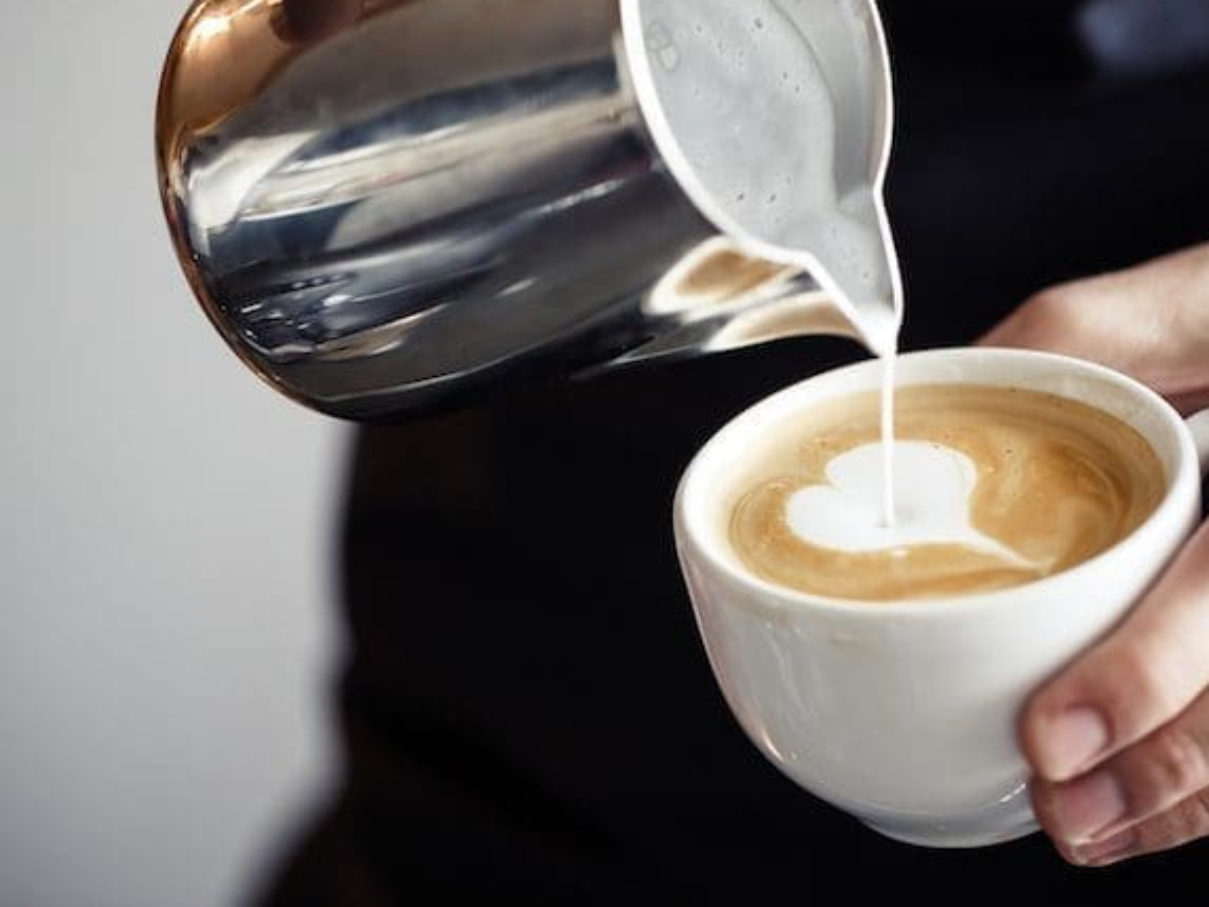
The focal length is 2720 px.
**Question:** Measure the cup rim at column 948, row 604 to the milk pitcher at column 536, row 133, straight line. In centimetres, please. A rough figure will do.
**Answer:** 10 centimetres.

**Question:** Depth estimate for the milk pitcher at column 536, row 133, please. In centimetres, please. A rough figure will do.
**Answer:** 44 centimetres.

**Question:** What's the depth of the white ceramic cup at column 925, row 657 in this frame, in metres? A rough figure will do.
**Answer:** 0.44 metres.

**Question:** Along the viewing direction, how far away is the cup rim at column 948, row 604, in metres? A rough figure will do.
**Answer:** 0.44 metres.

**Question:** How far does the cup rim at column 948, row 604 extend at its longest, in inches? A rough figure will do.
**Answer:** 4 inches.

